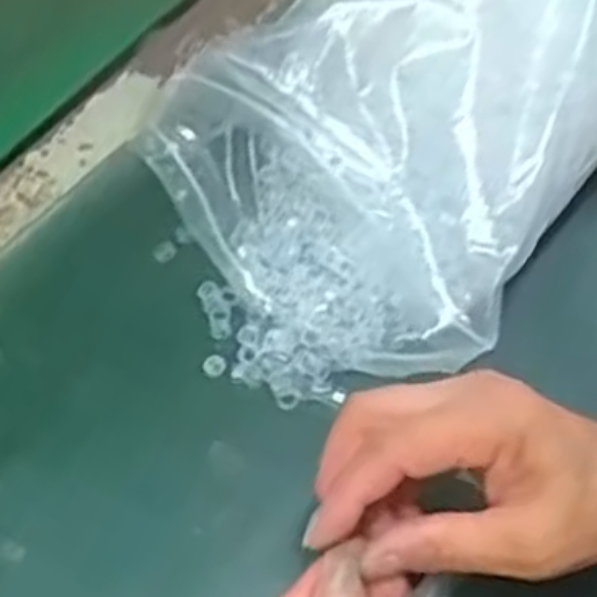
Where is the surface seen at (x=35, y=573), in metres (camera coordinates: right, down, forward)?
(-0.107, 0.112, 0.422)

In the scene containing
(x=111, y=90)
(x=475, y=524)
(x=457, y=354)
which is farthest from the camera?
(x=111, y=90)

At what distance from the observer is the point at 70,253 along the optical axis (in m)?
0.48

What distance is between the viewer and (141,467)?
0.45 meters

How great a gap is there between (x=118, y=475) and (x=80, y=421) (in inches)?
1.14

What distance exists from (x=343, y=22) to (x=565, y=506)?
21.0 centimetres

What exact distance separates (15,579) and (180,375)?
111 mm

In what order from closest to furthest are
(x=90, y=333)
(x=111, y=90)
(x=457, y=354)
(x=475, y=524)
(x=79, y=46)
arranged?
(x=475, y=524) < (x=457, y=354) < (x=90, y=333) < (x=111, y=90) < (x=79, y=46)

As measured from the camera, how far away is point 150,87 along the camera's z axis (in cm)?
54.8

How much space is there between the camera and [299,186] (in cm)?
50.1

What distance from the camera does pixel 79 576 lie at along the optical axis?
424 mm

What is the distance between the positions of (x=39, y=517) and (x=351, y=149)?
0.657 feet

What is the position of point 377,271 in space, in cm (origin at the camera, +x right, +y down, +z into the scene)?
(3.5, -1.2, 47.0)

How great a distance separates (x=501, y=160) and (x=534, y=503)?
0.15 meters

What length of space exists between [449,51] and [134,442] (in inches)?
8.23

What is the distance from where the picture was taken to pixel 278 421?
45.7cm

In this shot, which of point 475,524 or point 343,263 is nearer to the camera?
point 475,524

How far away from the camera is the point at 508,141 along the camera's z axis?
0.45m

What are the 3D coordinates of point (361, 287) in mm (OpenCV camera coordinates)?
(28, -4, 473)

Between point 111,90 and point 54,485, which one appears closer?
point 54,485

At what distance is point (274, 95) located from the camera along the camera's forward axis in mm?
442

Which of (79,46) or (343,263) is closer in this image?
(343,263)

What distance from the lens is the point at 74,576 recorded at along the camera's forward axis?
424mm
